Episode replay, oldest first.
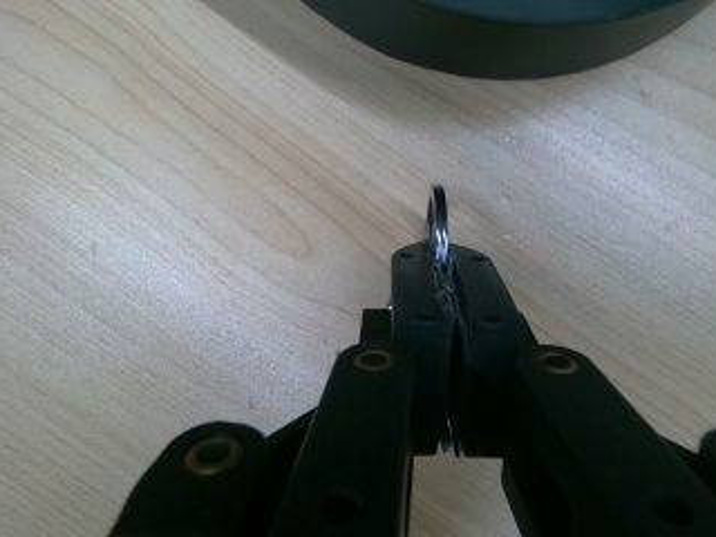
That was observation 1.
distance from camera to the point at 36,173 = 0.130 meters.
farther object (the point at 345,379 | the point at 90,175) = The point at 90,175.
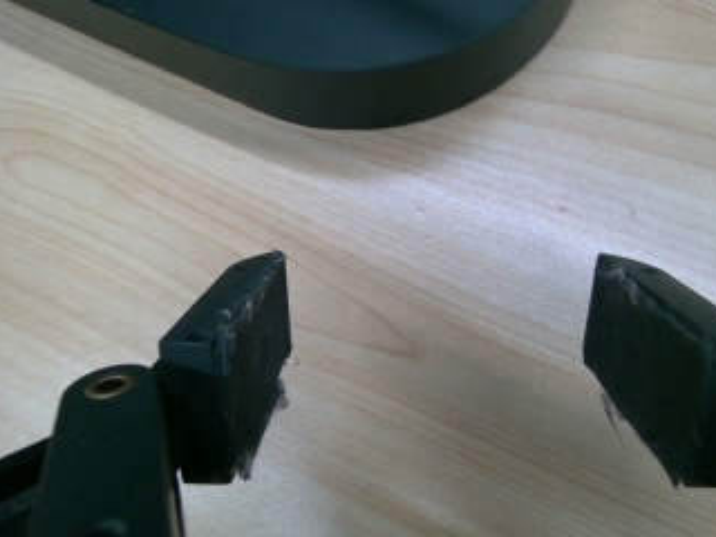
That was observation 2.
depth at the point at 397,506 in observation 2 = 0.128 meters.
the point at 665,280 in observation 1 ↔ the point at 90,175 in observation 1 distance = 0.149 meters.
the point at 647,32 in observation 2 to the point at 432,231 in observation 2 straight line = 0.096 meters.
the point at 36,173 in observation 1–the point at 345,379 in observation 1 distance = 0.108 meters.
